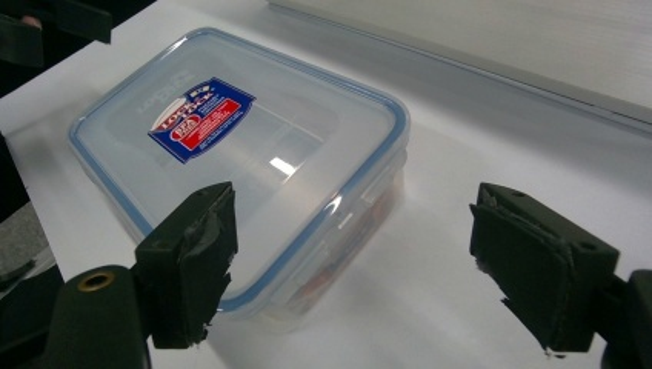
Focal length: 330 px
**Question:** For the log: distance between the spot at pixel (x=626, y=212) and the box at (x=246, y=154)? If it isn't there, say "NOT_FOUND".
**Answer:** Approx. 7.5 inches.

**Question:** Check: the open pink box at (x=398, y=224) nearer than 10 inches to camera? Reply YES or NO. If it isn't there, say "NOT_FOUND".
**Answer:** NOT_FOUND

